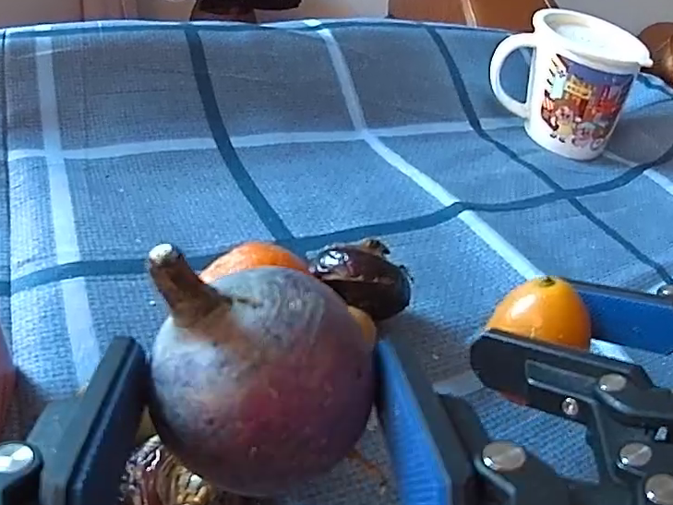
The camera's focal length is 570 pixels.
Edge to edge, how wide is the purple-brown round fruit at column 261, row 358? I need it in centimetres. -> 4.4
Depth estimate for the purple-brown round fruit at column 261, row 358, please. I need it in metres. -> 0.100
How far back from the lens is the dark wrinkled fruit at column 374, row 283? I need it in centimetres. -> 20.7
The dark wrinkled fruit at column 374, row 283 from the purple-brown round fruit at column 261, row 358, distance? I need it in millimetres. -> 115
